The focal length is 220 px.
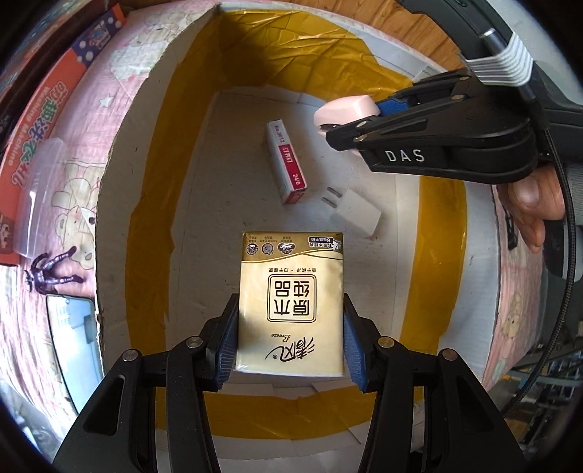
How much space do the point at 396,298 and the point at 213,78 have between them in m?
0.284

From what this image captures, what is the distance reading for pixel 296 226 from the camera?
0.649ft

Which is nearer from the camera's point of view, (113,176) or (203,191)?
(113,176)

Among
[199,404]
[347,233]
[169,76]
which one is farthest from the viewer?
[347,233]

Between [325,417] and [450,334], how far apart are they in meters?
0.115

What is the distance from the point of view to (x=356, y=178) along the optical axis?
0.218 meters

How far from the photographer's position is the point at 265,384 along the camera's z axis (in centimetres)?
17.2

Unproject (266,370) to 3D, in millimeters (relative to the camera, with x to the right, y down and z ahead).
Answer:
(-10, 59, 89)

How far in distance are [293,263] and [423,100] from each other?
138 millimetres

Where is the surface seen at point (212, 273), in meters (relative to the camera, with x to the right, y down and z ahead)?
(-0.063, 0.027, 0.177)

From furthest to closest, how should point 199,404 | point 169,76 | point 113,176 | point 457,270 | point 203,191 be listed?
point 203,191 → point 457,270 → point 169,76 → point 113,176 → point 199,404

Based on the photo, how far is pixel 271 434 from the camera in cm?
10.0

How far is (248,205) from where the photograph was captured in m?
0.190

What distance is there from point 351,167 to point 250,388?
0.232m

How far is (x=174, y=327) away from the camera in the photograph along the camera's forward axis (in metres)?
0.160

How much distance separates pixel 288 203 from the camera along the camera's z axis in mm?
195

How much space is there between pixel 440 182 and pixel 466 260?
2.94 inches

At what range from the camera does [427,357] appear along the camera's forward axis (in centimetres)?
6.6

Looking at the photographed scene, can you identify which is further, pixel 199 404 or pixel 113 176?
pixel 113 176

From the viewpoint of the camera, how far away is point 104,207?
65mm

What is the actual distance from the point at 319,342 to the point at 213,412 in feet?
0.331

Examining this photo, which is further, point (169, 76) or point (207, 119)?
point (207, 119)

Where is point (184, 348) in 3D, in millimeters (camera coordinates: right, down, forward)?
(-38, 40, 70)
